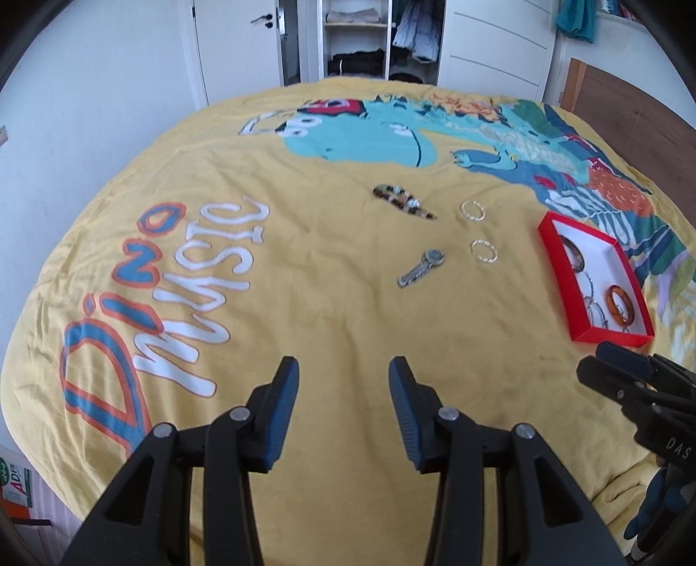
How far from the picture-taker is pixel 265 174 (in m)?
0.40

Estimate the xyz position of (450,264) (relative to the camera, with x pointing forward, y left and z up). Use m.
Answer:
(0.300, -0.127, 0.035)

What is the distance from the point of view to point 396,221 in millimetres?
339

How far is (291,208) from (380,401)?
271 millimetres

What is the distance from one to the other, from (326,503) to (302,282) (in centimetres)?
20.9

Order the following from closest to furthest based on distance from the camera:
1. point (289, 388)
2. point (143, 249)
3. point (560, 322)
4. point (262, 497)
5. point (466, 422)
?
1. point (466, 422)
2. point (289, 388)
3. point (262, 497)
4. point (560, 322)
5. point (143, 249)

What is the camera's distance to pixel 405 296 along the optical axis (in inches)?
10.65

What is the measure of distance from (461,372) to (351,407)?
10.4cm

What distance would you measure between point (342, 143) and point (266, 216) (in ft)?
0.86

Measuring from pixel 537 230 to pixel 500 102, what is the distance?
0.97 metres

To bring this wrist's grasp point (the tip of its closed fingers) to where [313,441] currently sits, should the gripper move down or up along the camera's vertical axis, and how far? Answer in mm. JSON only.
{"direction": "down", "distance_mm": 79}

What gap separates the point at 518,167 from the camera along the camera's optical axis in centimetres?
45.9

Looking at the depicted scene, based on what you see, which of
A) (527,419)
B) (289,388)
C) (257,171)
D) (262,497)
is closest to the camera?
(289,388)

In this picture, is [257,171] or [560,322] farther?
[257,171]

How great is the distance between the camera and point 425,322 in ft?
0.82

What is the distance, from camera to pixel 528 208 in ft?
1.20

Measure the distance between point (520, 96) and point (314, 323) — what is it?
1832mm

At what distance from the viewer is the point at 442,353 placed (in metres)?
0.23

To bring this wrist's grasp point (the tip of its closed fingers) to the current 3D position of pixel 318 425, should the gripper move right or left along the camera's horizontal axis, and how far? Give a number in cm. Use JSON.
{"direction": "left", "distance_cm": 2.0}

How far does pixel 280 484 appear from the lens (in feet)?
0.52

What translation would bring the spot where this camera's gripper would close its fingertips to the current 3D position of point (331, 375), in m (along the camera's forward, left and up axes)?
(0.086, 0.011, -0.034)

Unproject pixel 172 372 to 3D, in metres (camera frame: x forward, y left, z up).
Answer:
(0.202, 0.158, -0.072)

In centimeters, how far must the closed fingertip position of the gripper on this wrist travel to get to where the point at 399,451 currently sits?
10.8

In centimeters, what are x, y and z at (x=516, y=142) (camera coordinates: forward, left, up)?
(55.4, -48.9, 43.0)

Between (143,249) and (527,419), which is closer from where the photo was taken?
(527,419)

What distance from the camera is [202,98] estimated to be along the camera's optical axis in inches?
61.56

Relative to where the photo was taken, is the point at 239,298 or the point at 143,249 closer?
the point at 239,298
